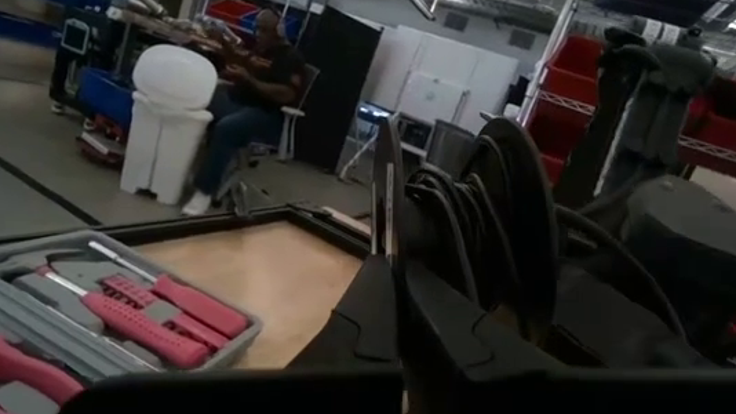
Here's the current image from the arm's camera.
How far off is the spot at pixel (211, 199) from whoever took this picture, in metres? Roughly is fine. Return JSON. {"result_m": 2.78}
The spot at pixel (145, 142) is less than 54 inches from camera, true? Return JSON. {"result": false}
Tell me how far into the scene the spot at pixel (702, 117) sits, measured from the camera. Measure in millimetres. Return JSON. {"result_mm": 1530}
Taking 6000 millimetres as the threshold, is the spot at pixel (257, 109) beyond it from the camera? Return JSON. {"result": false}
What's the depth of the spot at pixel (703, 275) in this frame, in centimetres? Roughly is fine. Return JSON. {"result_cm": 20}
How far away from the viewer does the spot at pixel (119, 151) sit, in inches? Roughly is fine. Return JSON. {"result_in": 116}
